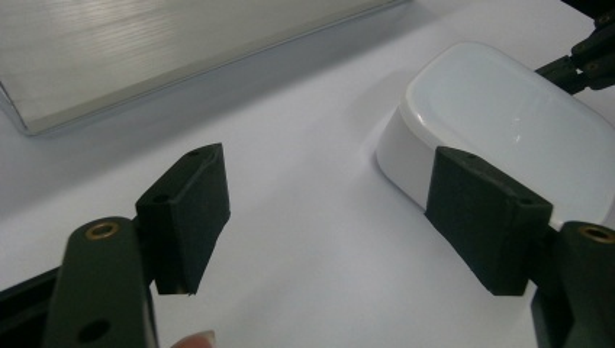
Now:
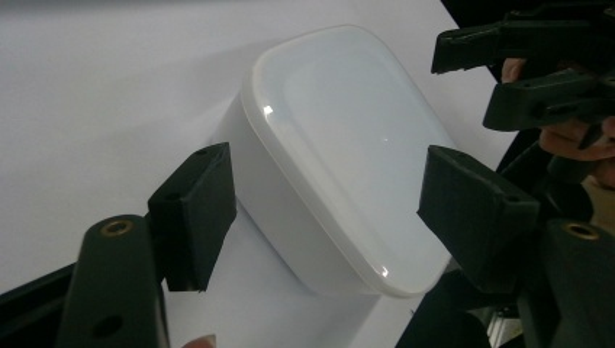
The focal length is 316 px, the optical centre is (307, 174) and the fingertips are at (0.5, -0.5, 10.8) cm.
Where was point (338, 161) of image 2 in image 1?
[482, 145]
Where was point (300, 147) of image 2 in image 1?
[451, 138]
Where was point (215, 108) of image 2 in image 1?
[375, 128]
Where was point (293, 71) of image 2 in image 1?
[432, 85]
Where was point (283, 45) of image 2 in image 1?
[420, 69]
